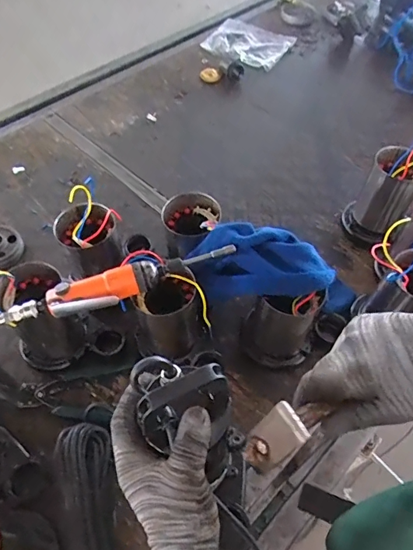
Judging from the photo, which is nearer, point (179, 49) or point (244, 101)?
point (244, 101)

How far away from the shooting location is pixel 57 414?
644 mm

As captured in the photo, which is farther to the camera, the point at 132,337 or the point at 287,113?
the point at 287,113

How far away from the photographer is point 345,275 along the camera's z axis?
32.13 inches

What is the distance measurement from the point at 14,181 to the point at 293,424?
0.866 metres

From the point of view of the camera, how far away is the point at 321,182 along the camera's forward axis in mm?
963

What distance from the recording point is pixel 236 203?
91.3 cm

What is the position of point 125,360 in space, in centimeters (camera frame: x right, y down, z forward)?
(-13.1, 13.8, 69.0)

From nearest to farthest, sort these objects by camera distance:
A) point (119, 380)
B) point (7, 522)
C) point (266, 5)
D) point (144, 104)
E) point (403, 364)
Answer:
point (403, 364), point (7, 522), point (119, 380), point (144, 104), point (266, 5)

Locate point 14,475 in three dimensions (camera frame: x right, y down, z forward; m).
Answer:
(-0.261, 0.274, 0.580)

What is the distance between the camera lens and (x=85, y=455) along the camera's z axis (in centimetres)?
58.2

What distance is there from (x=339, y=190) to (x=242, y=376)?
0.508m

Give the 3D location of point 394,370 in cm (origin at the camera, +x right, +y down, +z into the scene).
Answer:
(14.9, 7.6, 33.8)

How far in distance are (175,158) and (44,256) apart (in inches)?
14.73

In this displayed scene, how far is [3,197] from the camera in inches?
36.25

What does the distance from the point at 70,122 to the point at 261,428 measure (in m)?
0.979

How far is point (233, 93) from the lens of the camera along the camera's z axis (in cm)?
117.3

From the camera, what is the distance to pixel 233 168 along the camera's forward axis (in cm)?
97.3

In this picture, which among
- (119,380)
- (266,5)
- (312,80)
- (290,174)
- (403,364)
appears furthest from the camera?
(266,5)

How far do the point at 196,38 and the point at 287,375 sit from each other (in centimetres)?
111.3

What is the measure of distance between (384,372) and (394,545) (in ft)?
0.408

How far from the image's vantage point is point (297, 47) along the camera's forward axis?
1313 mm

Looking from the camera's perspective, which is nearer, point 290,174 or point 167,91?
point 290,174
